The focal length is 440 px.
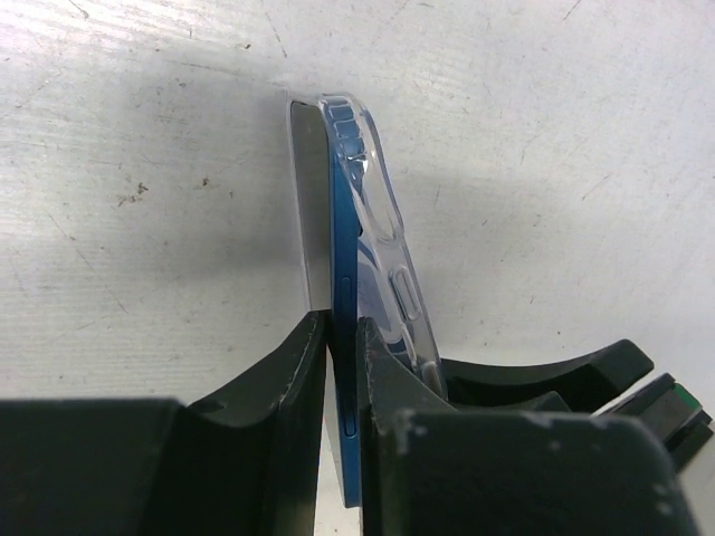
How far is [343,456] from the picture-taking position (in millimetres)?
149

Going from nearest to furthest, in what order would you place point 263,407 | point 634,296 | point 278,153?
point 263,407
point 278,153
point 634,296

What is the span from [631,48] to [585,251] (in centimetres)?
11.4

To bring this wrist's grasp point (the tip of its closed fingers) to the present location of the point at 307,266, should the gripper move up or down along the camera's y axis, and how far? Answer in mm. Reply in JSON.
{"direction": "up", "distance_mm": 20}

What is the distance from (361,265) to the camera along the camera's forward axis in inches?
5.57

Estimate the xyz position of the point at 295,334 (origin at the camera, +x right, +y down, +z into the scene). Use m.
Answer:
(-0.016, 0.017, 0.120)

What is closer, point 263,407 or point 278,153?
point 263,407

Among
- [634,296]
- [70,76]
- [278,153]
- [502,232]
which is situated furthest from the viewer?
[634,296]

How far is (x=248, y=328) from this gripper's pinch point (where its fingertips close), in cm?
7.4

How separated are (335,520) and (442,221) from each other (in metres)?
0.209

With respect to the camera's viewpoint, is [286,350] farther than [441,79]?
No

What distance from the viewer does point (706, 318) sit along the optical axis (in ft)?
1.192

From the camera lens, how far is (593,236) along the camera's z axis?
0.271 metres

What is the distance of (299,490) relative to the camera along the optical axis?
0.089 meters

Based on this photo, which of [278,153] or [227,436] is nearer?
[227,436]

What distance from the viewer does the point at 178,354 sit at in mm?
199

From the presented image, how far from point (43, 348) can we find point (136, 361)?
0.116 ft

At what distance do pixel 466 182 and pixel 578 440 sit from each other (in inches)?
7.88

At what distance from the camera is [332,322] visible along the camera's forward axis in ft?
0.461

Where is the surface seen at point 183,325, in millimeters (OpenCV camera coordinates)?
(-76, 23, 194)

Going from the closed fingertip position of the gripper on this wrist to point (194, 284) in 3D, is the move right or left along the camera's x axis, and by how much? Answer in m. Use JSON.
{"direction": "left", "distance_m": 0.064}

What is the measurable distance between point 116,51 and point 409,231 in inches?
5.53

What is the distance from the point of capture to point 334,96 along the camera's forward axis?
0.540 ft

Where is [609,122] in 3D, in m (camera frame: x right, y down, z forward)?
(0.140, -0.083, 0.239)

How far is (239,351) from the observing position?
21.0 cm

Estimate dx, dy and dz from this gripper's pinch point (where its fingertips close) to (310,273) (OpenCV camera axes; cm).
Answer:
(-1.5, -1.7, 4.8)

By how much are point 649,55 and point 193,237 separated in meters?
0.251
